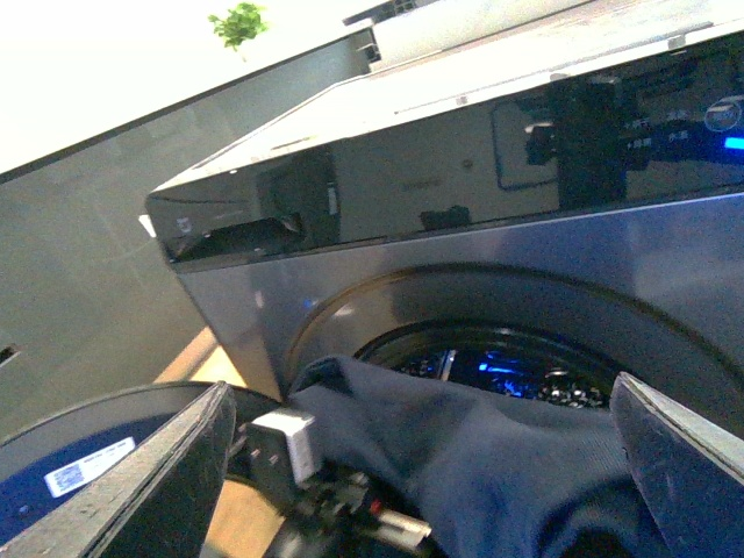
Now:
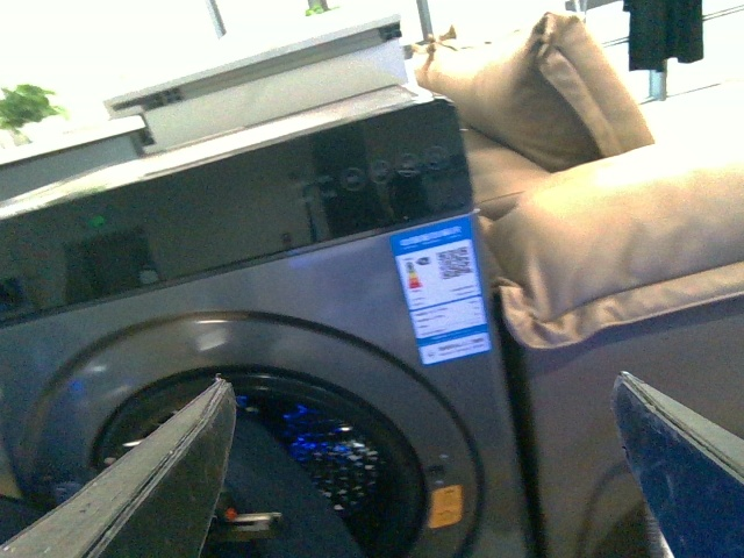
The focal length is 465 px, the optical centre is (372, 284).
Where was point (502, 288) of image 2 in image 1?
out of view
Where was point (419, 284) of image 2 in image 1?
out of view
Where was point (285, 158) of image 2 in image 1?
[624, 88]
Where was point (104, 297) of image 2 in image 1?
[373, 239]
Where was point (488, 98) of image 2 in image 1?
out of view
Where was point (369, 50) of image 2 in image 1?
out of view
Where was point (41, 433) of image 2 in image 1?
[297, 355]
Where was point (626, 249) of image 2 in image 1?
out of view
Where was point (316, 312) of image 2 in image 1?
[614, 280]
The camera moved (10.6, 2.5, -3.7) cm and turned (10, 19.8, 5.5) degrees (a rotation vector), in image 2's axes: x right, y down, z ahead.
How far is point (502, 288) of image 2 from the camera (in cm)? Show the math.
Same point in image 1: out of view, so can't triangulate
Depth ≈ 42.8 cm
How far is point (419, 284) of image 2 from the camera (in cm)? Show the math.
Same point in image 1: out of view, so can't triangulate
Depth ≈ 40.6 cm
